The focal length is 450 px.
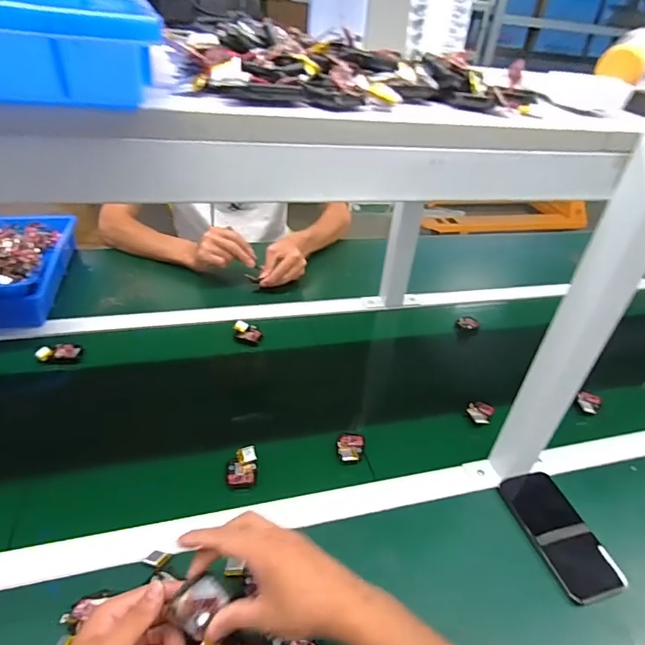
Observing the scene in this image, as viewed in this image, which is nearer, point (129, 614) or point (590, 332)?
point (129, 614)

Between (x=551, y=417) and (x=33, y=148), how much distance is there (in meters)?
0.547

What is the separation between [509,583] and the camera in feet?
1.501

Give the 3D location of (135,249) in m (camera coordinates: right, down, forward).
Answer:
(-0.395, -0.147, 0.991)

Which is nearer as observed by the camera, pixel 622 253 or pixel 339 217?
pixel 622 253

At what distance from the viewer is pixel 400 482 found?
1.867 ft

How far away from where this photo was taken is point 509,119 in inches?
14.70

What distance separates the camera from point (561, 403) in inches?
19.28

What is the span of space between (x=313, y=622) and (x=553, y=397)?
0.352m

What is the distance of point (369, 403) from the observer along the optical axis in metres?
1.083

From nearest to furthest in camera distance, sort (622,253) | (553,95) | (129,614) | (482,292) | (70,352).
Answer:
(129,614)
(622,253)
(553,95)
(70,352)
(482,292)

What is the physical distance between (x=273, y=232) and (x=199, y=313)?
474 millimetres

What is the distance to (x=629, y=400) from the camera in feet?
2.388

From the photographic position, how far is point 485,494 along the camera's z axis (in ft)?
1.772

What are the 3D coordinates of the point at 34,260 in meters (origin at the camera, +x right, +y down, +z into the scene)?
(-0.463, -0.094, 0.759)

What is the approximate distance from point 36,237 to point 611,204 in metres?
0.877

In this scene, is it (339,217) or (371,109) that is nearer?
(371,109)

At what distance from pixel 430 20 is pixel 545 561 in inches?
23.77

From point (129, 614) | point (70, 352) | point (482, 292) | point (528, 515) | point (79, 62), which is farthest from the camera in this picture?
point (482, 292)

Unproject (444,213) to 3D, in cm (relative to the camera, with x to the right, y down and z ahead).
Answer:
(73.0, -63.1, 272.3)

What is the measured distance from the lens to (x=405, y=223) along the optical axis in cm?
80.9

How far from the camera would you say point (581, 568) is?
0.454 meters

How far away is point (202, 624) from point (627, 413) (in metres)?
0.707
